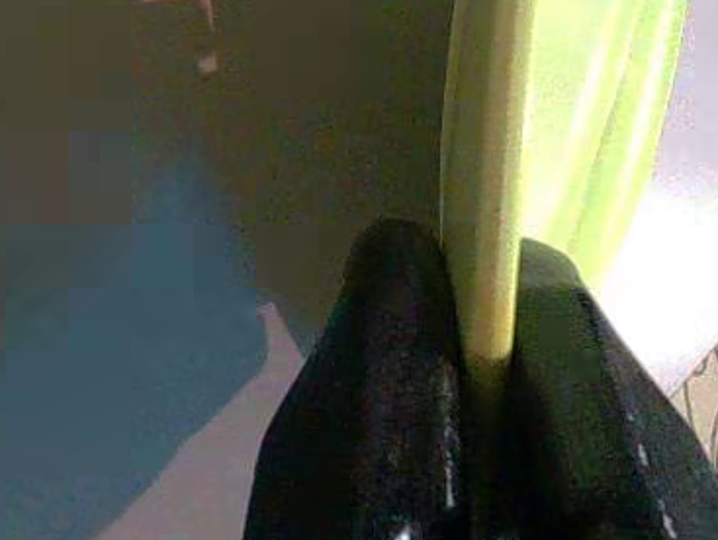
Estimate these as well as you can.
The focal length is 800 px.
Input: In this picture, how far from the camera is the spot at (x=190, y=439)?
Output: 114 mm.
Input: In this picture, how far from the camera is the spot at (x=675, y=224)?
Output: 264 mm.
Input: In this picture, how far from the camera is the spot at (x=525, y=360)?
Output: 68 mm.
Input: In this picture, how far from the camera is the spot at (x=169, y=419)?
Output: 111 mm.
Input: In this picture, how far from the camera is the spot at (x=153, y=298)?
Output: 108 mm.
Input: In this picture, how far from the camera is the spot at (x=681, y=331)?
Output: 270 mm.
